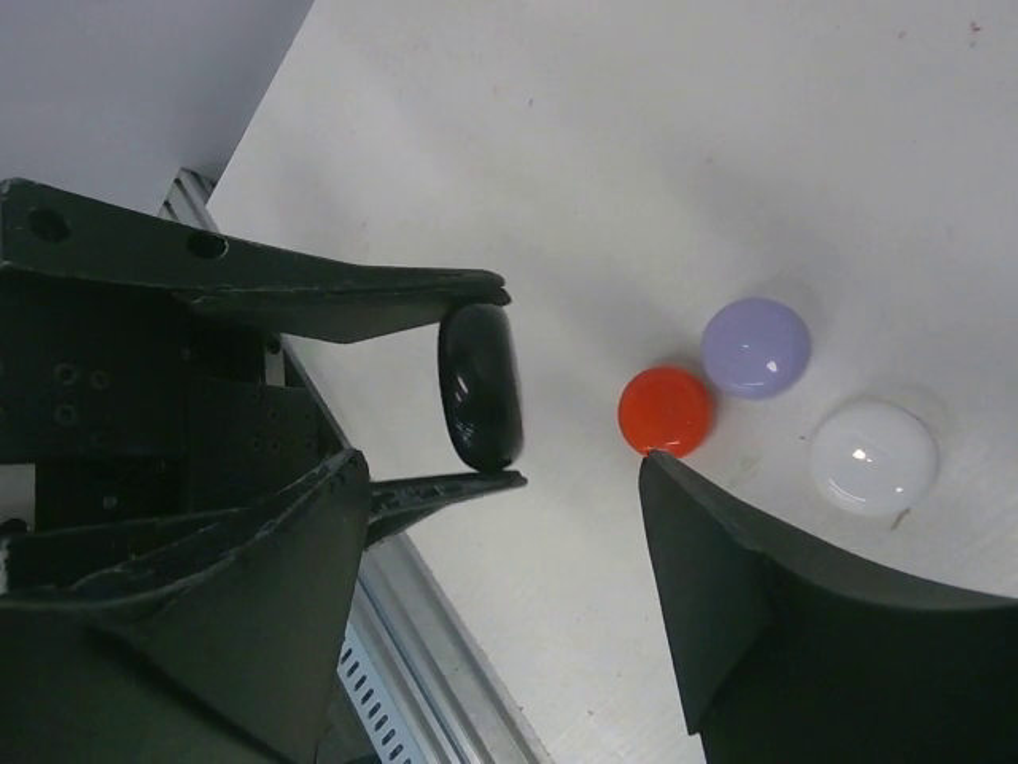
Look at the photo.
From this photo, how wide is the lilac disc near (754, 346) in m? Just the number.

0.049

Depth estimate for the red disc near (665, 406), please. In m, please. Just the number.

0.315

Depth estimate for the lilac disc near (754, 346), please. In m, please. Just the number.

0.292

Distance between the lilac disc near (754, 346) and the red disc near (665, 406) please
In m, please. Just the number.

0.052

